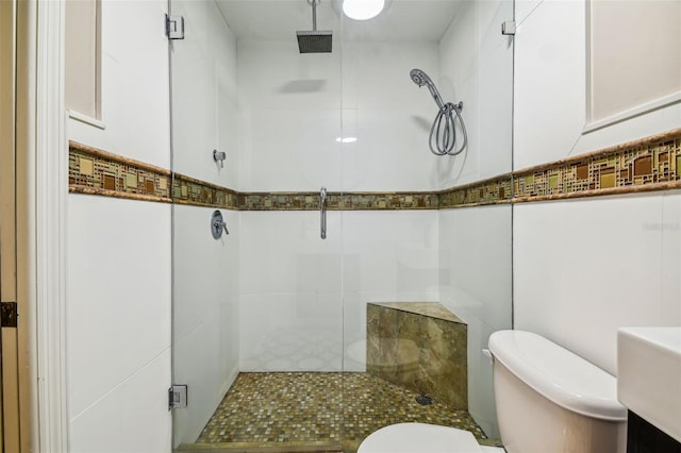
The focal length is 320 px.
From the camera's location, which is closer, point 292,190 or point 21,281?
point 21,281

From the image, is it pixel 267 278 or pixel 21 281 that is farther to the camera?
pixel 267 278

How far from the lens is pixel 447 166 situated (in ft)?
6.42

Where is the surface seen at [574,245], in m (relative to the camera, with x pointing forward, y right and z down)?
(1.02, 0.75, 0.06)

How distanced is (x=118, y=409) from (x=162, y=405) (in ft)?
0.97

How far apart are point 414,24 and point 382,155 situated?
2.61 feet

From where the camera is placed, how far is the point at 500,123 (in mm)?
1486

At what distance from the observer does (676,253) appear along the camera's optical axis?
2.35ft

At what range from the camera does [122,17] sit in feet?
3.41

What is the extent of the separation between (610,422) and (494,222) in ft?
3.09

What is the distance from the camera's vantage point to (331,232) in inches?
77.7

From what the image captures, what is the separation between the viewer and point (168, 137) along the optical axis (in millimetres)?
1345

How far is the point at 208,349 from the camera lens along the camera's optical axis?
164cm

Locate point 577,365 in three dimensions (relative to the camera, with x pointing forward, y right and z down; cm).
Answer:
(89, 66, 39)

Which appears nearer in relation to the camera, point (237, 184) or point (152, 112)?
point (152, 112)

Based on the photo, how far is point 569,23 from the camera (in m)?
1.02

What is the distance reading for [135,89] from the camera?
111 centimetres

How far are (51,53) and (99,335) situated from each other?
760 mm

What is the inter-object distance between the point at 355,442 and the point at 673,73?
1.65 metres

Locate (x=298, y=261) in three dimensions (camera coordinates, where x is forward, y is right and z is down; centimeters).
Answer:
(201, -27, 22)

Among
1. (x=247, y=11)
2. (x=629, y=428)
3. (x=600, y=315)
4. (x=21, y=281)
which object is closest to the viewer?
(x=629, y=428)

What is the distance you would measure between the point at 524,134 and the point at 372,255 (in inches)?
41.8

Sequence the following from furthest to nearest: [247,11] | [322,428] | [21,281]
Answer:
[247,11]
[322,428]
[21,281]
